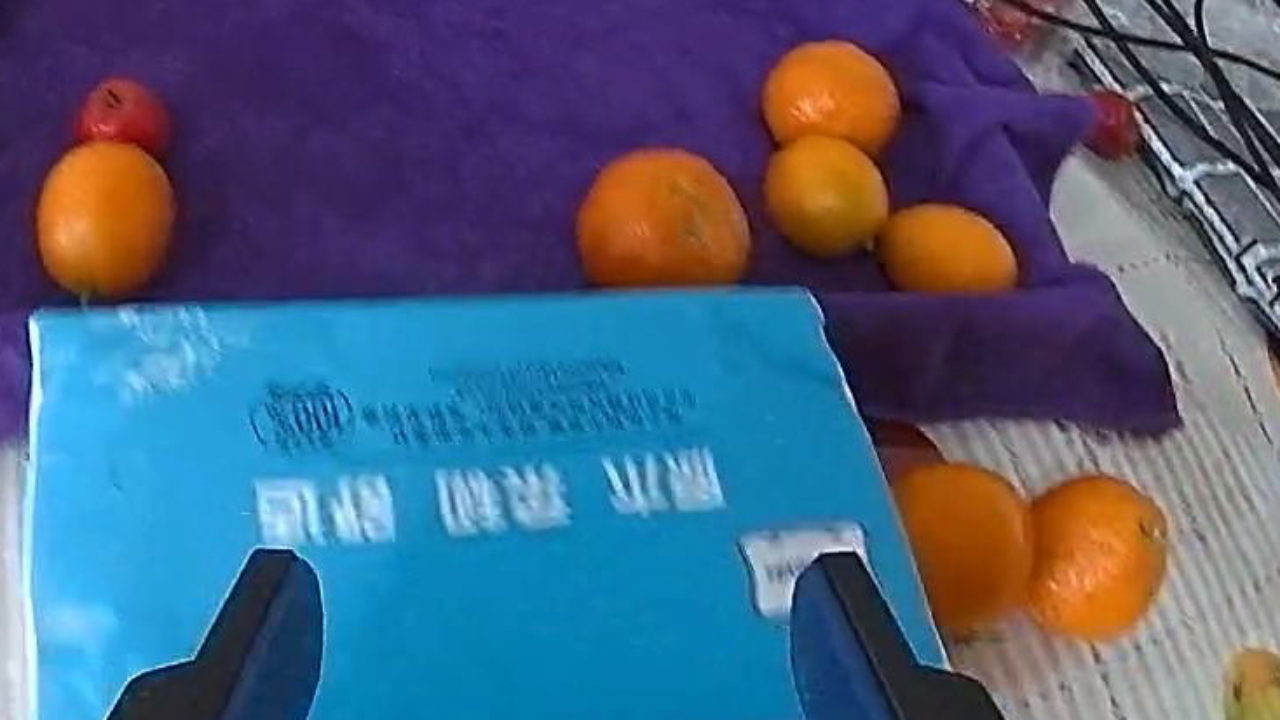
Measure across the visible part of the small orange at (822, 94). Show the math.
True span ~ 4.2 cm
Edges: (762, 88), (899, 102)
Span in the image = sqrt((899 - 762)**2 + (102 - 88)**2) = 138 px
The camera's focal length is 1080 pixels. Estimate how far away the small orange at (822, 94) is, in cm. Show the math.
Distance = focal length * true span / span in the image = 1080 * 4.2 / 138 = 32.9 cm
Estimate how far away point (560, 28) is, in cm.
33.3
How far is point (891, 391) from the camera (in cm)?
26.8
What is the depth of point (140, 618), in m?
0.14
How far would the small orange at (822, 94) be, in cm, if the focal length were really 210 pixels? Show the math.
Distance = focal length * true span / span in the image = 210 * 4.2 / 138 = 6.4 cm
